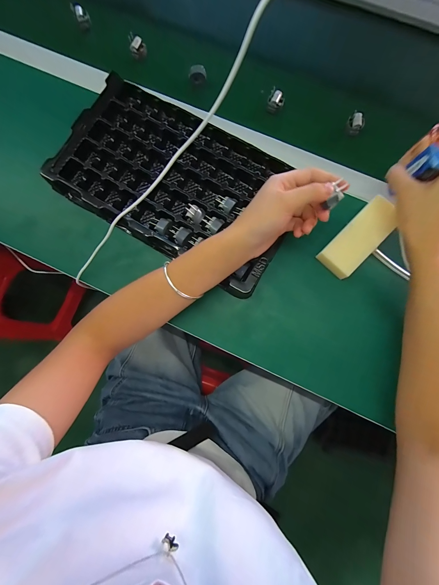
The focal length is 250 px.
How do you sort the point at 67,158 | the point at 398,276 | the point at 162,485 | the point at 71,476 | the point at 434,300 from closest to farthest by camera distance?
the point at 71,476 → the point at 162,485 → the point at 434,300 → the point at 398,276 → the point at 67,158

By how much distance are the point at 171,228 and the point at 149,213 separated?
57 millimetres

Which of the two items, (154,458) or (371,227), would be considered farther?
(371,227)

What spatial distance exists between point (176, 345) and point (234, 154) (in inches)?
14.99

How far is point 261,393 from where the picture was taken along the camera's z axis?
0.51 m

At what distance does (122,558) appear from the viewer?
183mm

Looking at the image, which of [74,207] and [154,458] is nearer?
[154,458]

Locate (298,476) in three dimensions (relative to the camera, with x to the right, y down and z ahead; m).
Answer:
(0.273, 0.634, 0.847)

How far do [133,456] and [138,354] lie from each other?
24.3 centimetres

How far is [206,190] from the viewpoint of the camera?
0.39 metres

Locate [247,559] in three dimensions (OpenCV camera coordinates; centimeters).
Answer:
(2.3, 22.1, 20.4)

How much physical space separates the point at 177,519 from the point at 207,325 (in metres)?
0.21

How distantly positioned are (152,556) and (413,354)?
0.34 metres

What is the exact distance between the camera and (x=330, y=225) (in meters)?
0.37

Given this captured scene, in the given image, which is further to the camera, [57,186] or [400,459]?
[57,186]

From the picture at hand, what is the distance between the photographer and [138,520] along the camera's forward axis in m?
0.21

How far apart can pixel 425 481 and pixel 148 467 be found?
0.28 meters

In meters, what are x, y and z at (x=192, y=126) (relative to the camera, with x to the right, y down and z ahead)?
(-0.042, -0.257, 0.382)

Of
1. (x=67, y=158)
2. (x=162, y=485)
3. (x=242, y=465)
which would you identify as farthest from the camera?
(x=242, y=465)

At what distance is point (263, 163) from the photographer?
37.4cm

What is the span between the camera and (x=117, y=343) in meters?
0.31

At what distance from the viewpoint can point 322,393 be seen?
344 mm

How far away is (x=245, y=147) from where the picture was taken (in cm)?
37.1
